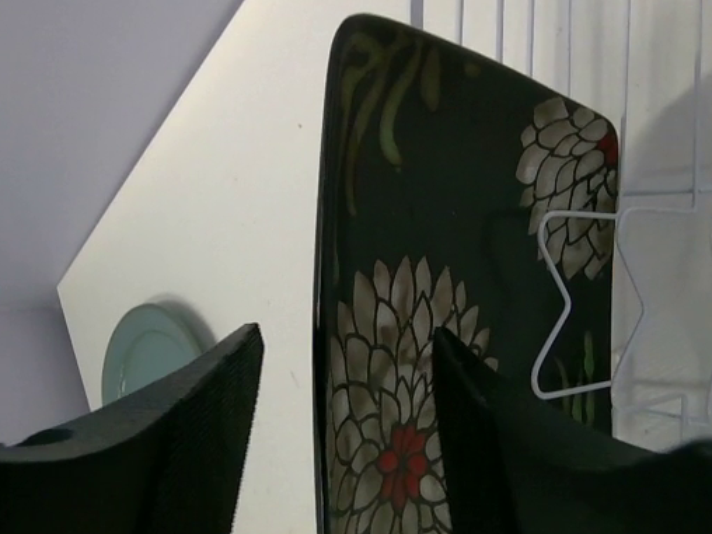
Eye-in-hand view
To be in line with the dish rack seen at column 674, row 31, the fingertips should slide 0.16 m to the right.
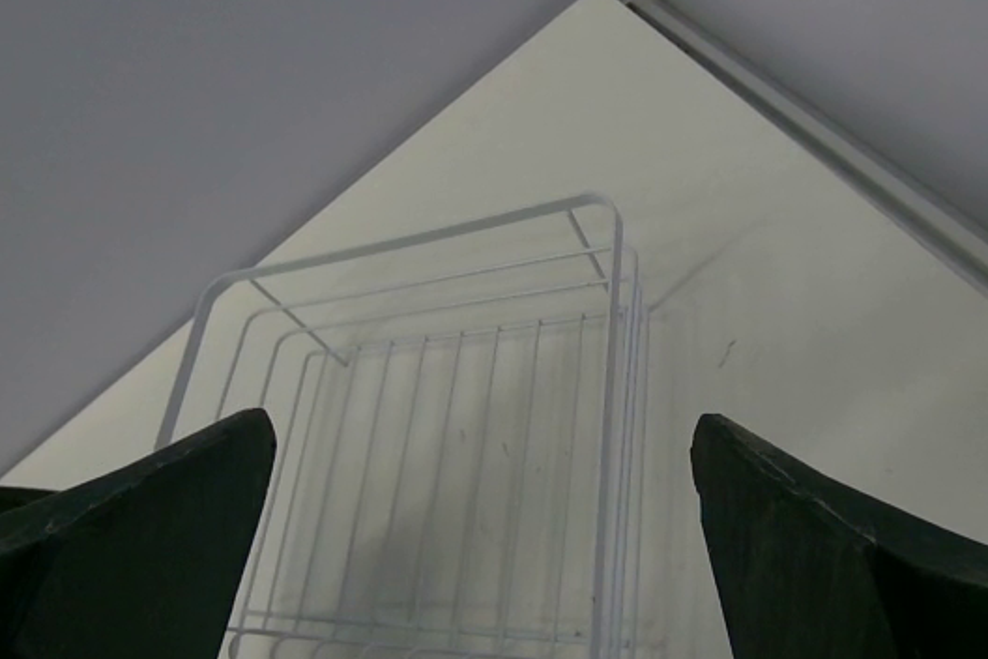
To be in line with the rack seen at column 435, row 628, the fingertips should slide 0.04 m to the left.
